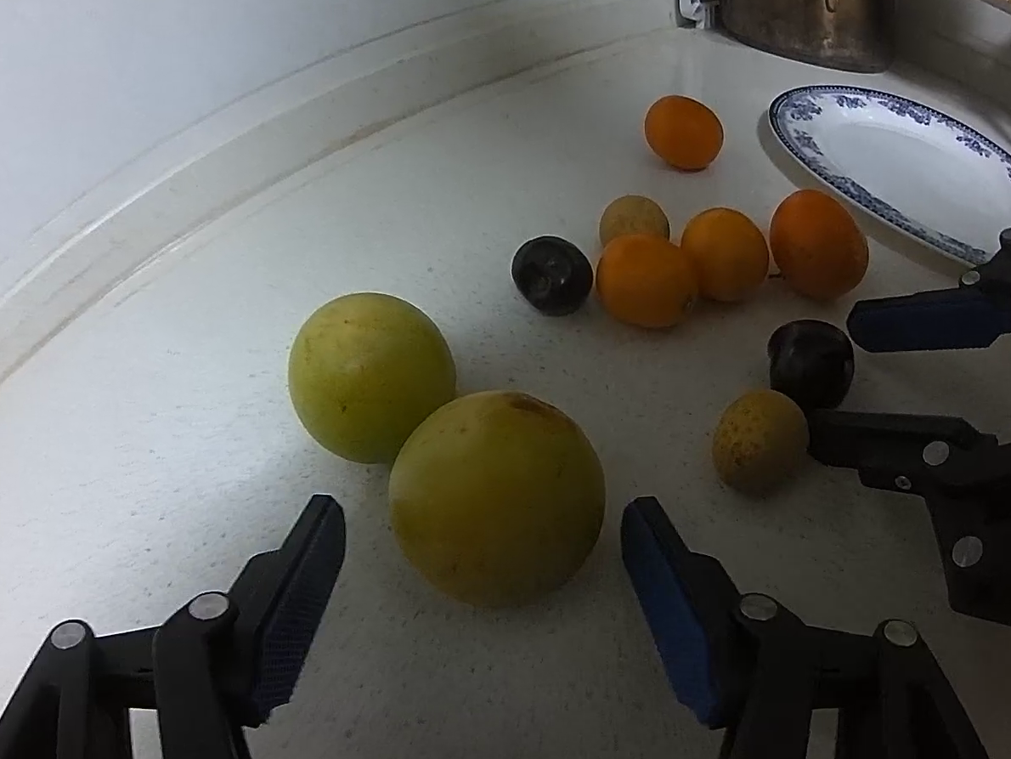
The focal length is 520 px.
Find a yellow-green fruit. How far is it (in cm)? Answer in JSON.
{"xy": [495, 489], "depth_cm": 9.5}
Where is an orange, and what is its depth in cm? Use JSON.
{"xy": [726, 247], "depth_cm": 15.5}
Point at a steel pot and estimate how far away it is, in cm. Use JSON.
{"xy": [816, 6], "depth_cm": 29.5}
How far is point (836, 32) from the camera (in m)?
0.30
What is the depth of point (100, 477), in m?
0.17
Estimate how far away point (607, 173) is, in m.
0.24
